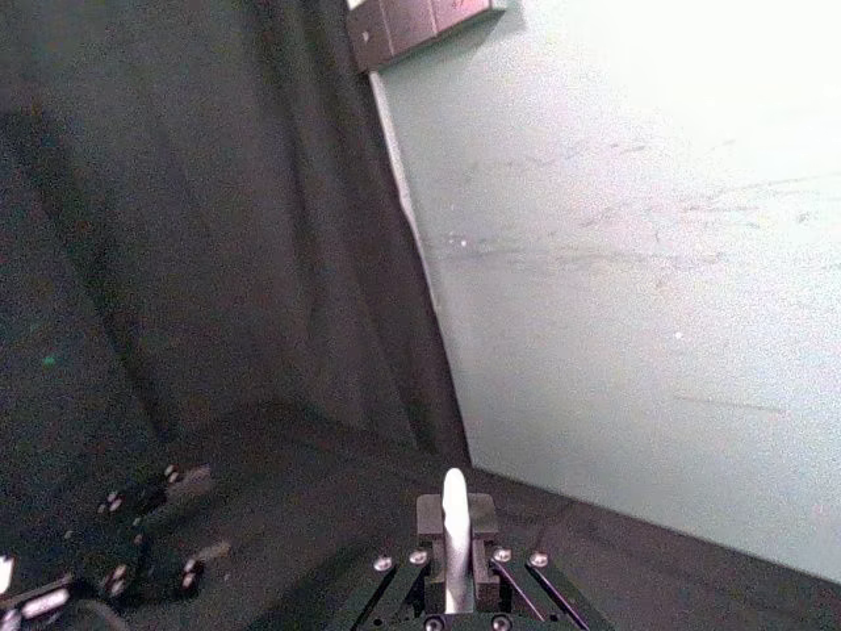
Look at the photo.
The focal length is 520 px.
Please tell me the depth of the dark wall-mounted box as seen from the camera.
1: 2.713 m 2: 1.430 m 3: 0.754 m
3
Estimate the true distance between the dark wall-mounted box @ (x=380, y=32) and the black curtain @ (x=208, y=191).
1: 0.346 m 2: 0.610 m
1
